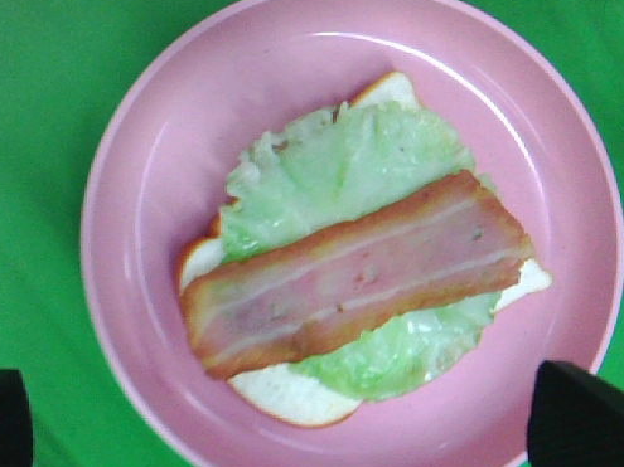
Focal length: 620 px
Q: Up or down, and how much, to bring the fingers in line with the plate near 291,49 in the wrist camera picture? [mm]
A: up: 58 mm
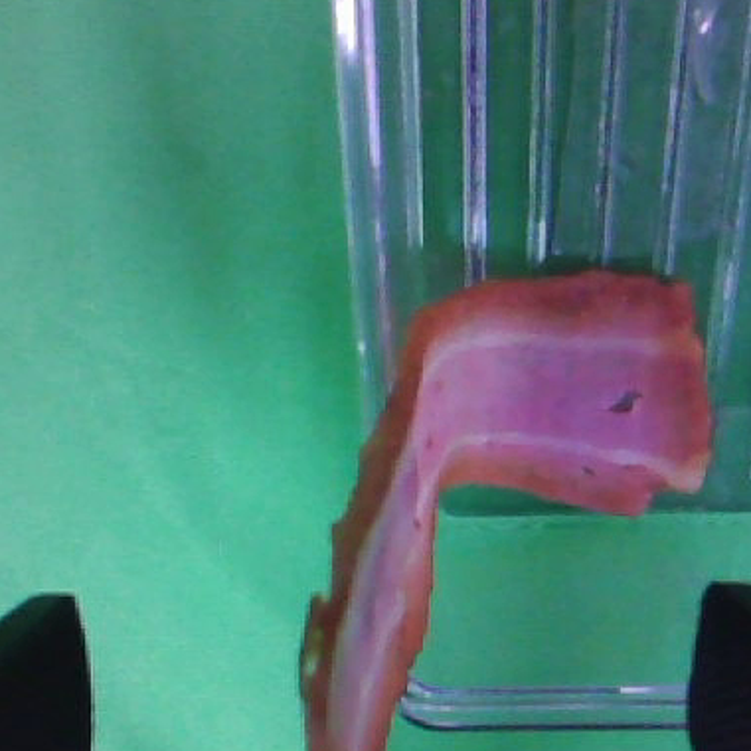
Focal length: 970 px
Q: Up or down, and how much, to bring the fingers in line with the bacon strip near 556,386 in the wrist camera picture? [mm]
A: up: 11 mm
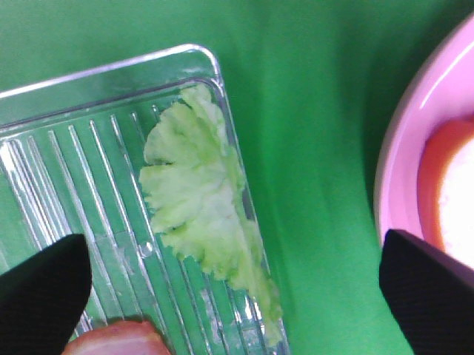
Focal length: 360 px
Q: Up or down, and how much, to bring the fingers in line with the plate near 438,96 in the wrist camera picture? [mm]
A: up: 40 mm
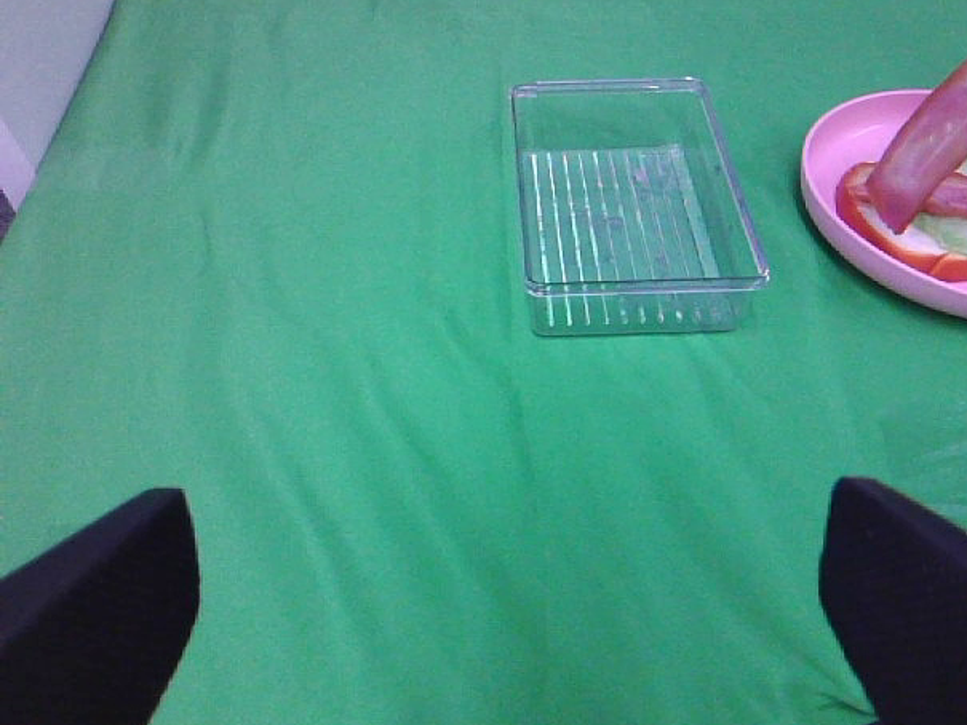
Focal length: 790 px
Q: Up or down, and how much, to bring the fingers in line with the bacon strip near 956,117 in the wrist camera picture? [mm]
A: up: 27 mm
